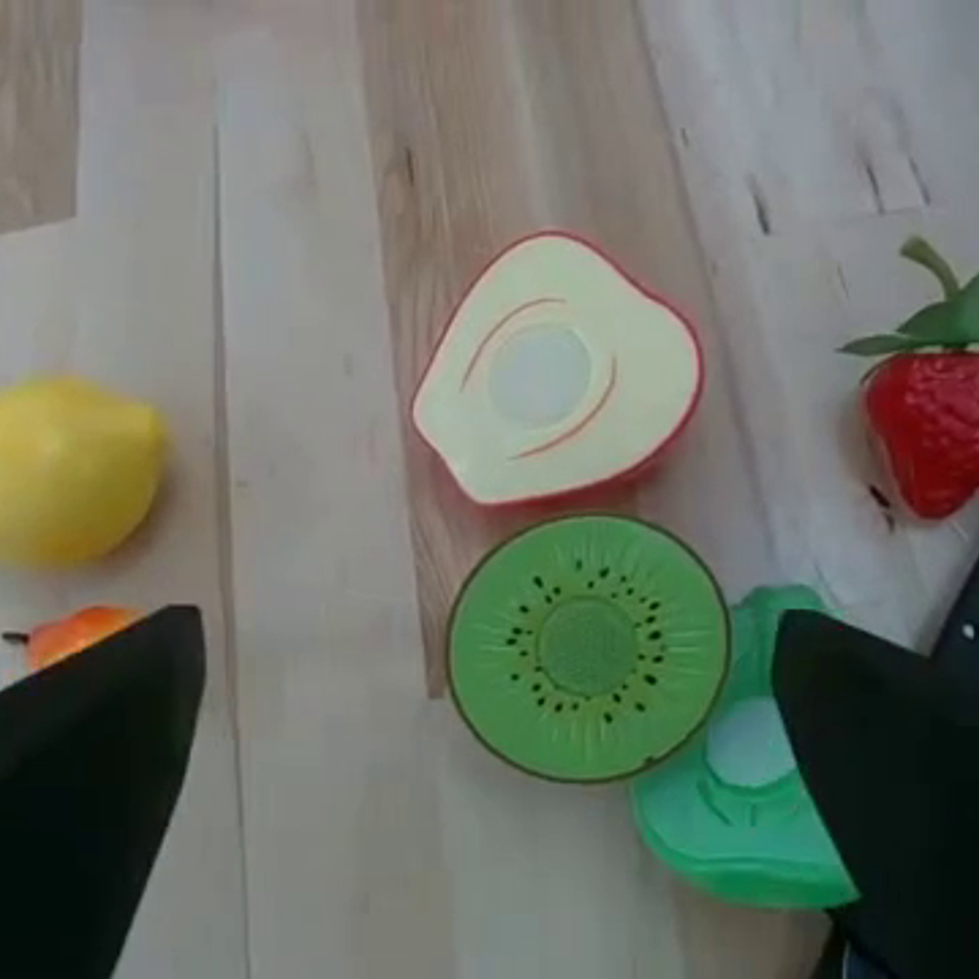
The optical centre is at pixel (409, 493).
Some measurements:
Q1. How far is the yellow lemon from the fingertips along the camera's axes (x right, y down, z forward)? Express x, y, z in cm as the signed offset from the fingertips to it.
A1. (-8.7, -2.7, 8.1)

